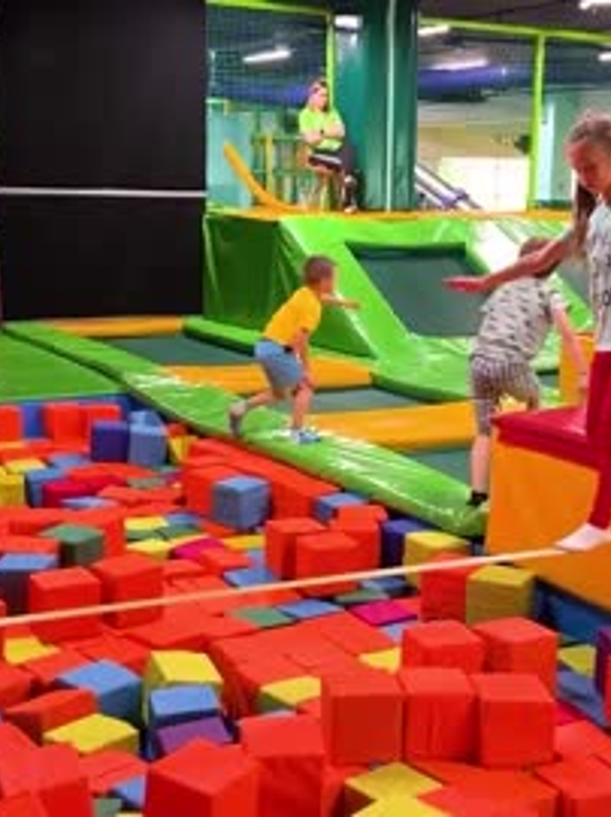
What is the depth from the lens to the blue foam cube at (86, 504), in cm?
539.5
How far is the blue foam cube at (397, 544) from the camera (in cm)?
476.2
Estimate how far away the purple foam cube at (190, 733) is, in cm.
323.0
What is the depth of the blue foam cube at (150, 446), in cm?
623.8
